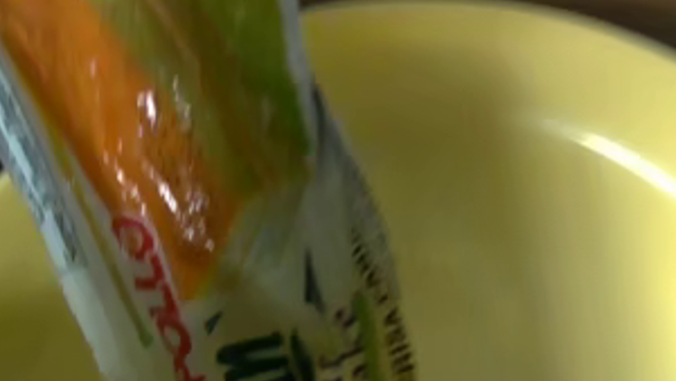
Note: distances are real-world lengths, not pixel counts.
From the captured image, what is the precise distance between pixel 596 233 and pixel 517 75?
32mm

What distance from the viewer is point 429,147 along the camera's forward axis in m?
0.128

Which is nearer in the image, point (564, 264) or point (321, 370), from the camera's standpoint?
point (321, 370)

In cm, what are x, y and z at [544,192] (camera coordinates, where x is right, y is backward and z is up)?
(3.7, -13.4, -0.1)

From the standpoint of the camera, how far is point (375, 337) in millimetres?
108

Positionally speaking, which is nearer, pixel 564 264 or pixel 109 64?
pixel 109 64

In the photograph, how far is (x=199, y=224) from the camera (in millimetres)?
98

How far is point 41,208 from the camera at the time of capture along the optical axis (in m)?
0.093

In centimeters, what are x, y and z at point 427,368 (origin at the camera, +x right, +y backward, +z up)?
(1.5, -12.3, -3.0)

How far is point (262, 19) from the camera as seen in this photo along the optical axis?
0.344 ft

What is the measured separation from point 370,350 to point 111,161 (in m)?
0.045

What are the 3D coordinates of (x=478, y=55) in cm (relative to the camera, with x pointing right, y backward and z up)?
(2.3, -12.6, 2.2)

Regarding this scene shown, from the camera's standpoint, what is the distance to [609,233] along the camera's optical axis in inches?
5.30

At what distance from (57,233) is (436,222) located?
0.210 feet

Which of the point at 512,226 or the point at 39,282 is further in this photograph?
the point at 512,226

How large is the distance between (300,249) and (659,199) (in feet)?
0.234

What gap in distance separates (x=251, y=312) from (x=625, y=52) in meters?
0.077

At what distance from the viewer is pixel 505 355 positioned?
0.127 meters

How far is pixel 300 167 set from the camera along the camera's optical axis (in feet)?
0.344

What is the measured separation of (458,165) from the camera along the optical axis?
13.0cm
